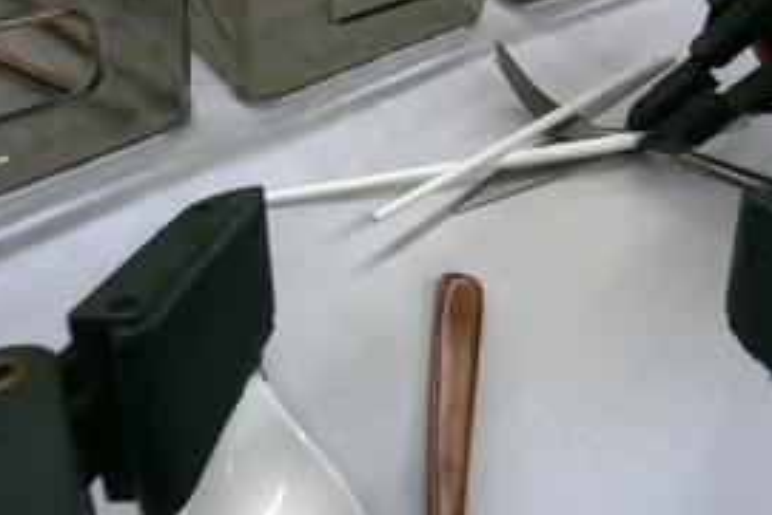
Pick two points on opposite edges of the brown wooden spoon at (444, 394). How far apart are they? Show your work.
True size: about 1.4 cm
Opposite edges: (427, 393), (473, 397)
Size in the image = sqrt((473 - 427)^2 + (397 - 393)^2) = 46 px
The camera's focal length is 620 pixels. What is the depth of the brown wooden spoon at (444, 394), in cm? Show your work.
Distance = focal length * true size / size in the image = 620 * 1.4 / 46 = 18.9 cm
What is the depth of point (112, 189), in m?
0.210
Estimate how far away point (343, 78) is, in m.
0.281
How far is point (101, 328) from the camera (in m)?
0.062
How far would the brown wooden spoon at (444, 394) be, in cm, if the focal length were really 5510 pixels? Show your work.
Distance = focal length * true size / size in the image = 5510 * 1.4 / 46 = 167.7 cm
